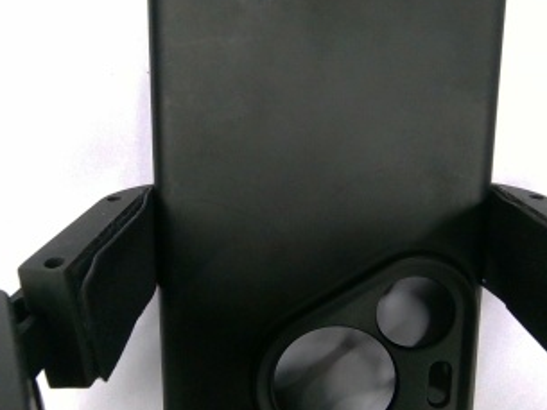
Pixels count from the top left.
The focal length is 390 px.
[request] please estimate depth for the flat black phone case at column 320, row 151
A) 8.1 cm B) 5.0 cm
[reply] A
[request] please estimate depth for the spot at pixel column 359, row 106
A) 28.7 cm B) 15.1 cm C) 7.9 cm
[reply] C
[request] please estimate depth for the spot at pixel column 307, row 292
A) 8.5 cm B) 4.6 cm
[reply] A
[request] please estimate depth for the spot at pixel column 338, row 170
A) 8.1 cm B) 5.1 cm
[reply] A
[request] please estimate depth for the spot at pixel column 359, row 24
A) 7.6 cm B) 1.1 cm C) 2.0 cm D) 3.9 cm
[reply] A
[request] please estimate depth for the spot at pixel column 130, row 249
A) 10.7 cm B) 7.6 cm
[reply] B
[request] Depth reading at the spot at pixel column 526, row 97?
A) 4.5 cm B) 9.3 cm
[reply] B
